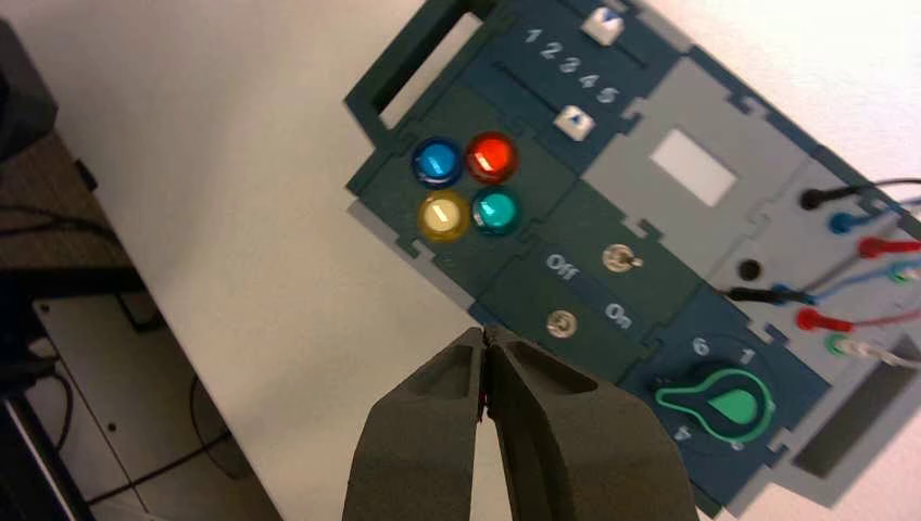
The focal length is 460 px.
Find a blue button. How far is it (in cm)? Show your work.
Pixel: (436, 161)
Edge pixels: (413, 162), (461, 162)
Apparent size = 461 - 413 = 48 px
True size ≈ 2.9 cm
Depth = focal length · true size / apparent size = 460 · 2.9 / 48 = 27.8 cm
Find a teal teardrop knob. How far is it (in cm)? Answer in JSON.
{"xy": [722, 402], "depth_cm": 26.0}
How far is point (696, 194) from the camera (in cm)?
28.2
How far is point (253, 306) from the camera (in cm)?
38.5
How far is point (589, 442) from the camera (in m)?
0.073
